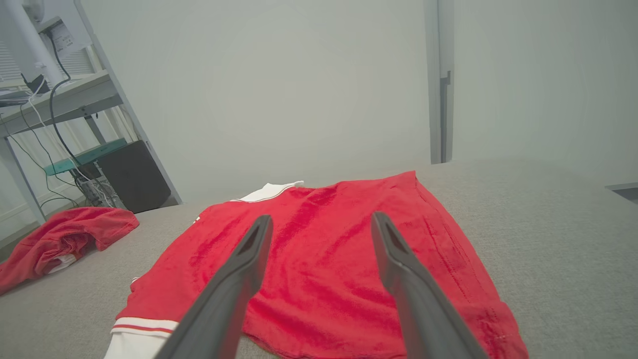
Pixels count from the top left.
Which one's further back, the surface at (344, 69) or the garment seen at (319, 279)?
the surface at (344, 69)
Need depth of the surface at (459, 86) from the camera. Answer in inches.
roughly 25.4in
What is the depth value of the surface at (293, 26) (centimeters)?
roughly 63.7cm
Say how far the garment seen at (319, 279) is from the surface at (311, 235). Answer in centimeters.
roughly 8.3cm
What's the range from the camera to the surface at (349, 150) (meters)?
roughly 0.776m
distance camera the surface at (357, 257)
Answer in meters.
roughly 0.273m
